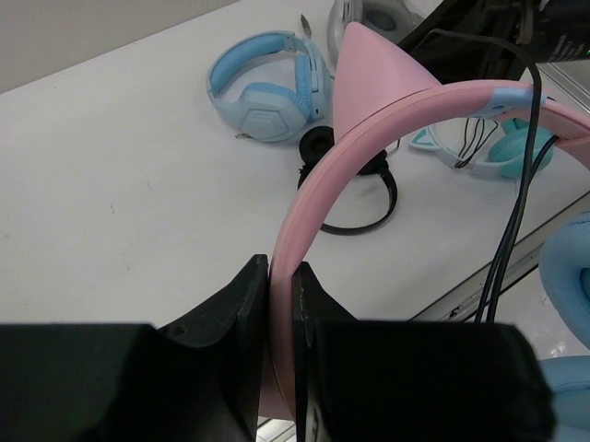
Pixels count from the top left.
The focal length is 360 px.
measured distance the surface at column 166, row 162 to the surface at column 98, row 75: 0.24 m
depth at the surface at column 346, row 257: 0.53 m
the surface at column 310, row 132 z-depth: 0.56 m
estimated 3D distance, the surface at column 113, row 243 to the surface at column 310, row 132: 0.34 m
